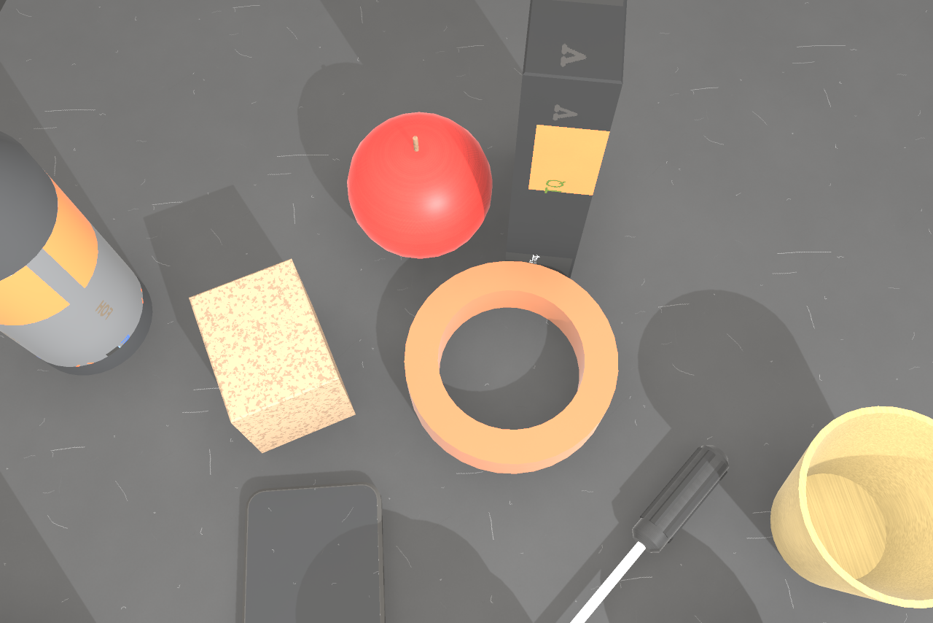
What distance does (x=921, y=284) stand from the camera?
0.479 m

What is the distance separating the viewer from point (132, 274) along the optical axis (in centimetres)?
45.3

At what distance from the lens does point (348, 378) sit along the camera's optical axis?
1.505 ft

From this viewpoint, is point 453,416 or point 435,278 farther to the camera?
point 435,278

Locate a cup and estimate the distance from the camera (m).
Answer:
[863,508], 0.428 m

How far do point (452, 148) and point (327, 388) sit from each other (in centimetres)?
13.7

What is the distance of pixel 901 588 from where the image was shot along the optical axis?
37.5cm

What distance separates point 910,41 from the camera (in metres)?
0.543

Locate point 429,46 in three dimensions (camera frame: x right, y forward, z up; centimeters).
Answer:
(-2.4, 54.2, 17.0)

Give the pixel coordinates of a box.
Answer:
[563,125]

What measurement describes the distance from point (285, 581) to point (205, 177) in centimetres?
24.1

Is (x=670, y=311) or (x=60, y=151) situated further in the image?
(x=60, y=151)

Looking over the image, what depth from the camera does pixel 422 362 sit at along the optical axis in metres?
0.437

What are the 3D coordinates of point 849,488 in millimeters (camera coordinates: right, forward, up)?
(195, 432, -90)

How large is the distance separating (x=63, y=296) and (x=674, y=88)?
0.369 metres

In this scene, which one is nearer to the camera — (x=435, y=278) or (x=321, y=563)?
(x=321, y=563)

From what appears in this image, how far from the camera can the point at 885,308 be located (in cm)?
47.3

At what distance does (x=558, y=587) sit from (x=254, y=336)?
0.631ft

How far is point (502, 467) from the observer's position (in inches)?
16.81
